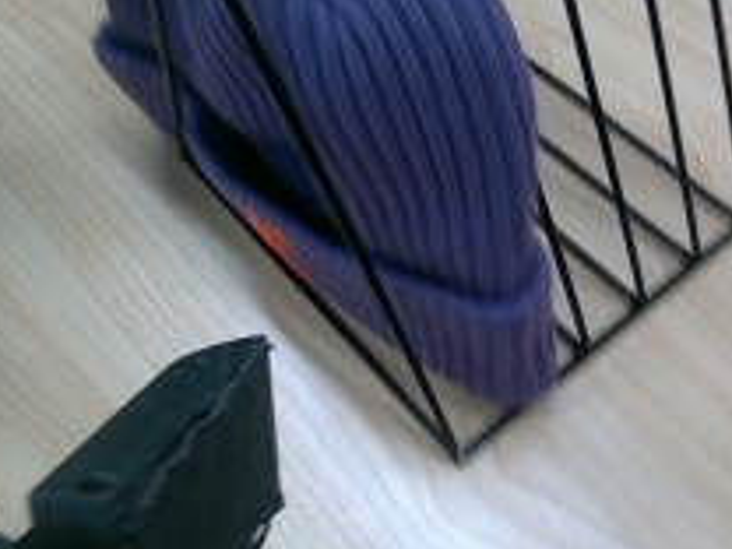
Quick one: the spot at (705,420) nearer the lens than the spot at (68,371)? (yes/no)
Yes.
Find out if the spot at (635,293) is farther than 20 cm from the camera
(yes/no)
Yes.
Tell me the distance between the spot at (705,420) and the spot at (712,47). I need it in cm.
approx 20.3 cm
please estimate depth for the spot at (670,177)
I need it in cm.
I'd say 32.0 cm.
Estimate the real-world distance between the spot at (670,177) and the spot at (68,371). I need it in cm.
Around 25.5 cm, point to point.
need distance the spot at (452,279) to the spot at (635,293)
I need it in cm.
Estimated: 10.2 cm.
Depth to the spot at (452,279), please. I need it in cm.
The depth is 22.3 cm.
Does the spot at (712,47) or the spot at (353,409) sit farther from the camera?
The spot at (712,47) is more distant.
